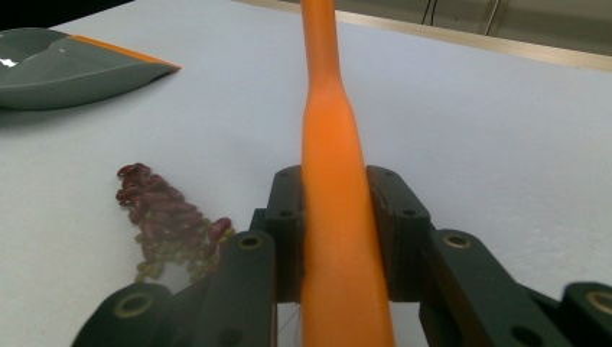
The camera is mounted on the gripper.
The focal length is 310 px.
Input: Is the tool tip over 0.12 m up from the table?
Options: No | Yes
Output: No
